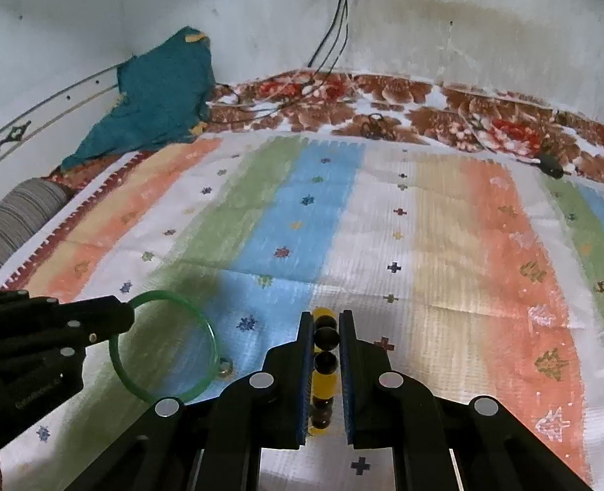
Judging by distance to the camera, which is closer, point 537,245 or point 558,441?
point 558,441

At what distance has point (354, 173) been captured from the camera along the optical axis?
51.4 centimetres

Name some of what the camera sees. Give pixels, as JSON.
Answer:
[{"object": "bangle", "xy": [210, 342]}]

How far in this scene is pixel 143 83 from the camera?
0.84 m

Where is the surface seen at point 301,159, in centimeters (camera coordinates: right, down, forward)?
(-0.2, -16.3, 56.8)

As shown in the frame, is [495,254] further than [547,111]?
No

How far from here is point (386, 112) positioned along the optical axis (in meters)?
0.70

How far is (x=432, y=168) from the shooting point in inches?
20.36

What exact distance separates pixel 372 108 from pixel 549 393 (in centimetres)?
73.1

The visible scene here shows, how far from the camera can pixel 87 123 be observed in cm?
84.7

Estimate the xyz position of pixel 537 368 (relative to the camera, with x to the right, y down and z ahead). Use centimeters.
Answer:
(23.5, 12.6, 22.2)

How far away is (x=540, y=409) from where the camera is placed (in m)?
0.19

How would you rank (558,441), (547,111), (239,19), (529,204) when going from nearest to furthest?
(558,441) < (529,204) < (547,111) < (239,19)

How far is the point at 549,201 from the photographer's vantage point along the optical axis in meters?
0.42

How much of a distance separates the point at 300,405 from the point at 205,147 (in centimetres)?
69.4

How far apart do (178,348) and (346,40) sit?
886mm

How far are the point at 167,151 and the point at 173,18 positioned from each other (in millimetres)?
643

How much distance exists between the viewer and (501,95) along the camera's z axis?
2.189ft
